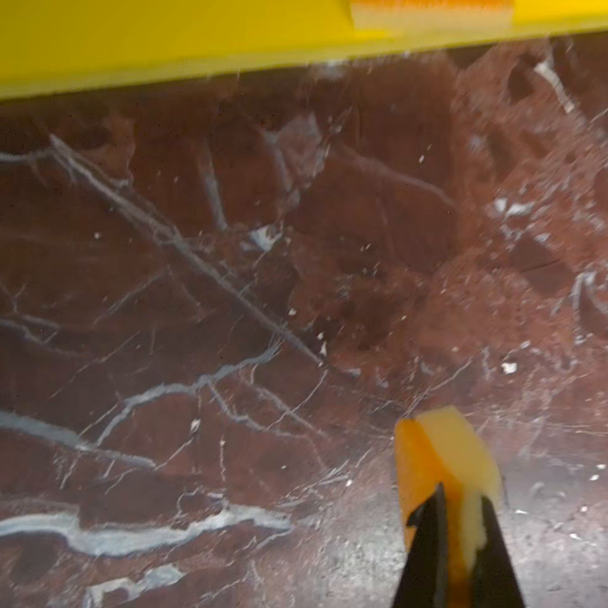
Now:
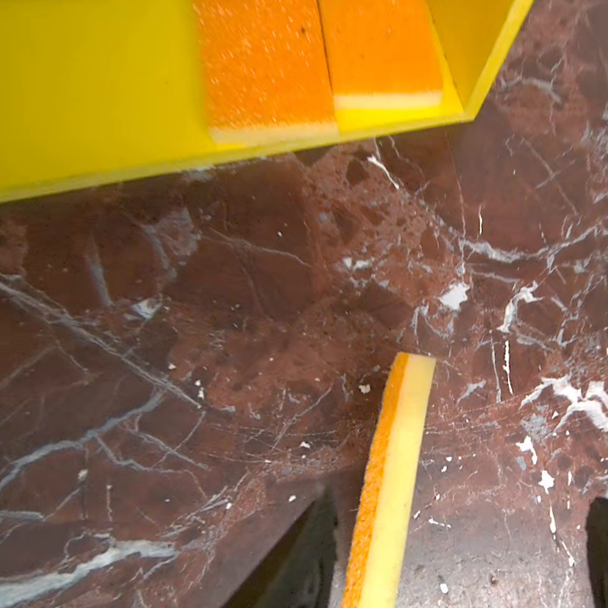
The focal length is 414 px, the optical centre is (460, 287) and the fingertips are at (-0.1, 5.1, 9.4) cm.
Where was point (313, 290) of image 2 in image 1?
[456, 237]
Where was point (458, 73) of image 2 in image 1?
out of view
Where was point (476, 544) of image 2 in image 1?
out of view
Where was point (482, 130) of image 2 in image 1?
out of view
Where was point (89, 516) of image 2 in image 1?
[202, 471]
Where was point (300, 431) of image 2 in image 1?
[432, 409]
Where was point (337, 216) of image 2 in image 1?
[492, 142]
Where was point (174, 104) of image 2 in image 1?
out of view
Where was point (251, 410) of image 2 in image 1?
[378, 377]
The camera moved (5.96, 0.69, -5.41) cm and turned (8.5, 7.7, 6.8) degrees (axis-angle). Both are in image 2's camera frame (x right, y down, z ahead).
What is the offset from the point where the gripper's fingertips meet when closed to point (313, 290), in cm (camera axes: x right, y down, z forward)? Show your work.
In image 1: (456, 237)
Lens distortion: small
Without the rotation = (456, 237) rotated by (-8.5, -7.7, -6.8) degrees = (398, 303)
Shift in x = 398 - 313 = 85 px
Pixels from centre = 398 - 460 = -62 px
Depth = (focal length * move right - pixels from centre * move ahead) / shift = (414 * 5.96 - (-62) * (-5.41)) / 85 = (2467.44 - 335.42) / 85 = 2132.02 / 85 = 25.1 cm
Right of the camera = (x - centre x) * depth / focal length = (313 - 460) * 25.1 / 414 = -8.9 cm
Down from the camera = (y - centre y) * depth / focal length = (290 - 287) * 25.1 / 414 = 0.2 cm
Offset = (right, down, depth) - fingertips = (-8.9, 0.2, 25.1) - (-0.1, 5.1, 9.4) = (-8.8, -4.9, 15.7) cm
Would the fingertips close on that exact spot? no
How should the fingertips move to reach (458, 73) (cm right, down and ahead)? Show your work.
In image 1: out of view, so can't triangulate
Estimated depth ≈ 28.1 cm
Right of the camera ≈ -0.2 cm
Down from the camera ≈ -13.6 cm
Offset = (right, down, depth) - fingertips = (-0.2, -13.6, 28.1) - (-0.1, 5.1, 9.4) = (-0.1, -18.7, 18.7) cm
Would the fingertips close on that exact spot? no
